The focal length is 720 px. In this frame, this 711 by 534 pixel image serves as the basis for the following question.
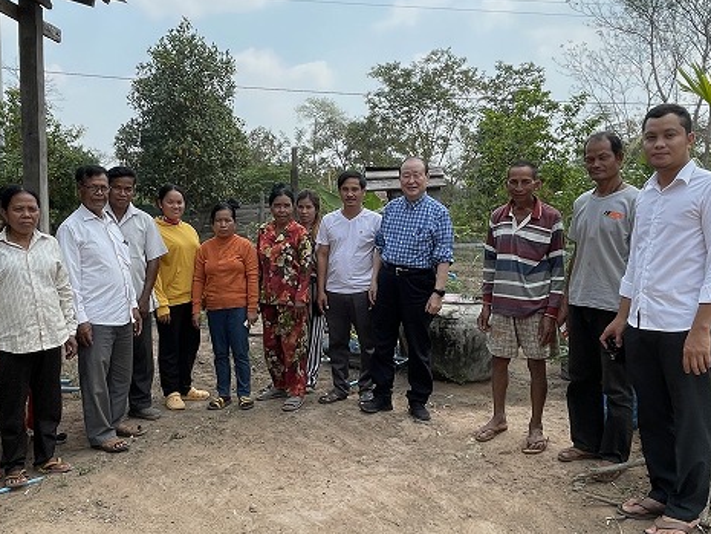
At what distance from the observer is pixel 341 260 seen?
5140 mm

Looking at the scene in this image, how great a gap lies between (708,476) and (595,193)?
4.95ft

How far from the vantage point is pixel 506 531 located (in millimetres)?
3210

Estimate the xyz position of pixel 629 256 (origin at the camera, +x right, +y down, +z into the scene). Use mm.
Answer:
(1317, -49, 3563)

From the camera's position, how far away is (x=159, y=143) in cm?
1518

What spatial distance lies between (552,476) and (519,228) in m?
1.37

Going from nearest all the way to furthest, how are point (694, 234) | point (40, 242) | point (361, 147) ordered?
point (694, 234), point (40, 242), point (361, 147)

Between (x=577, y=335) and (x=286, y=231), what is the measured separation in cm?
211

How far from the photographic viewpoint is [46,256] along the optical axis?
367cm

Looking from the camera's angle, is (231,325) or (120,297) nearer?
(120,297)

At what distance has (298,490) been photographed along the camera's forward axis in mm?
3629

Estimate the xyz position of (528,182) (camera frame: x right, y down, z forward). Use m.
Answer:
(0.96, -0.47, 4.10)

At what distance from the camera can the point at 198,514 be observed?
3.32 m

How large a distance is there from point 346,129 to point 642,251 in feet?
86.2

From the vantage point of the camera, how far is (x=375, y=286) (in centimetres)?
488

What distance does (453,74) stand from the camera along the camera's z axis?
23.9 metres

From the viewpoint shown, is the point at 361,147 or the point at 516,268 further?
the point at 361,147

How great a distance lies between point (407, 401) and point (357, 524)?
2.01 meters

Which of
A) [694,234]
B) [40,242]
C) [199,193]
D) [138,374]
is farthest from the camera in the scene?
[199,193]

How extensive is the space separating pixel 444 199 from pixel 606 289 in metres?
12.7

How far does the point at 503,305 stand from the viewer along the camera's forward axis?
4.20m

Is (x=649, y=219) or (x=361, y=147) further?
(x=361, y=147)

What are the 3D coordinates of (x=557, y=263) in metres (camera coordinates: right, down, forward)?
(1.12, -0.01, 4.11)
